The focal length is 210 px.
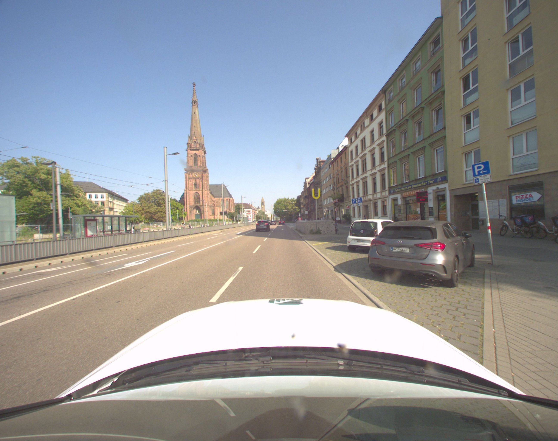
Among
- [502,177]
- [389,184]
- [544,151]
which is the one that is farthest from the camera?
[389,184]

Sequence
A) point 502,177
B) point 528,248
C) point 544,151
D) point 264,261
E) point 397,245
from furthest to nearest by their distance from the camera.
point 502,177 → point 544,151 → point 528,248 → point 264,261 → point 397,245

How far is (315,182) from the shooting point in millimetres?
71569

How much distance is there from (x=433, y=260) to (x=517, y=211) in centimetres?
1353

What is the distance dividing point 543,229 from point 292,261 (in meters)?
12.9

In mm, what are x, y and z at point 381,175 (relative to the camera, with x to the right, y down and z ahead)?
(13105, -5713, 27803)

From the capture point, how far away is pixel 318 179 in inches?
2909

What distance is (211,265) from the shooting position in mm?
7122

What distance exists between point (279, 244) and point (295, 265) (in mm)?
6148

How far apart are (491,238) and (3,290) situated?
19684 mm

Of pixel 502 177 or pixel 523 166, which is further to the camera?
pixel 502 177

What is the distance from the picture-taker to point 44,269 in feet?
26.8

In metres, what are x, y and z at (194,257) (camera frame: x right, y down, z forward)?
(-3.72, 1.61, 8.82)

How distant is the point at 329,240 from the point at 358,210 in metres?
24.3

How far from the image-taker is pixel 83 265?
8.59m

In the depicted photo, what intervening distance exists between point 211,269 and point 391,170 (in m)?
25.3

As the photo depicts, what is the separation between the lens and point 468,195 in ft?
53.0

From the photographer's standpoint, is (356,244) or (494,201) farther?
(494,201)

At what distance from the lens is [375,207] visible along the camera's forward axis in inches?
1196

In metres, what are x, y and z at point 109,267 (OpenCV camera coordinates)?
(-6.41, 1.75, 7.71)

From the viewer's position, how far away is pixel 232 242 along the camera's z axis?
1475cm

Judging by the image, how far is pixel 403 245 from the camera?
470 cm

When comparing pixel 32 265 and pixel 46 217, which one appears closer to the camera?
pixel 32 265
